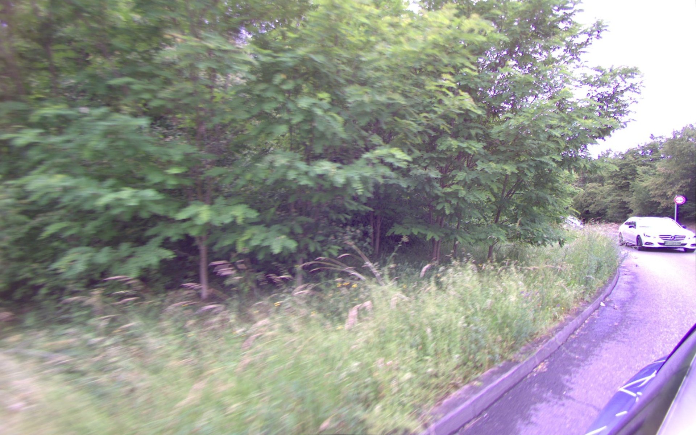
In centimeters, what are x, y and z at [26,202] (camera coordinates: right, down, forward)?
(-234, -8, 265)

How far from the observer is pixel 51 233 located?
146 inches

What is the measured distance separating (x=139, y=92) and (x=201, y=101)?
0.56 metres

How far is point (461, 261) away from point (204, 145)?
638 centimetres

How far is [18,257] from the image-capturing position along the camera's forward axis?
399cm

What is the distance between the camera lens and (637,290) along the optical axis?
7.21 m

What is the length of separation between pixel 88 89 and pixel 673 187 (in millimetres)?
37576

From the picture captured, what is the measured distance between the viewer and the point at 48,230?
328 cm

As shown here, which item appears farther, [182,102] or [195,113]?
[195,113]

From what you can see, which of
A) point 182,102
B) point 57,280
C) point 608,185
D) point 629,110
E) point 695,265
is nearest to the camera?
point 182,102

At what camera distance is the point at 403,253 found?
9.09 m

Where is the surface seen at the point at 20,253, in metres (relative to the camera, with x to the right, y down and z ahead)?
(-3.24, 0.39, 3.61)

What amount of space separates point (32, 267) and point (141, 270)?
148cm

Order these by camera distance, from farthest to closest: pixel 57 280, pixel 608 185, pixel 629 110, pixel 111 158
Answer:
pixel 608 185
pixel 629 110
pixel 57 280
pixel 111 158

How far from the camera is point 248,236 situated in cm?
351

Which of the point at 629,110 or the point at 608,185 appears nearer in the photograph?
the point at 629,110

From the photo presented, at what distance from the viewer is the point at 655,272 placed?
932 centimetres

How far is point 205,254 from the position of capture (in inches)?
164

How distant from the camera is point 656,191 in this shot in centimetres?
2852

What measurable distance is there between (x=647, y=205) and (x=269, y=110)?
39.3 meters

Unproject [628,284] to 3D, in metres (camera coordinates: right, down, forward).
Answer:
(6.20, 1.49, 7.82)

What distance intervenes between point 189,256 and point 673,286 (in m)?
9.41

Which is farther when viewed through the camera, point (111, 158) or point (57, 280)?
point (57, 280)
